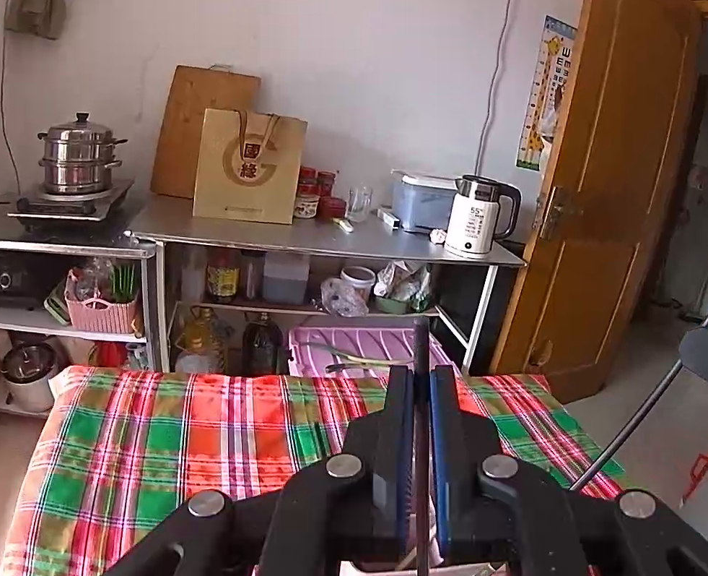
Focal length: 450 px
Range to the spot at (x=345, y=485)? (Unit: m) Close to 0.078 meters.
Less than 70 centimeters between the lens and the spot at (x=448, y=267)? No.
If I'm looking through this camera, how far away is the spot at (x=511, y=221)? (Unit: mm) Depth: 1314 millimeters.
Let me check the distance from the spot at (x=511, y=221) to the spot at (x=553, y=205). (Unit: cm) Best guess: 17.6 centimeters.
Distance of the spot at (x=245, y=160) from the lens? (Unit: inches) Estimated at 48.5 inches.
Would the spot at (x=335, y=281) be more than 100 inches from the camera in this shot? No.
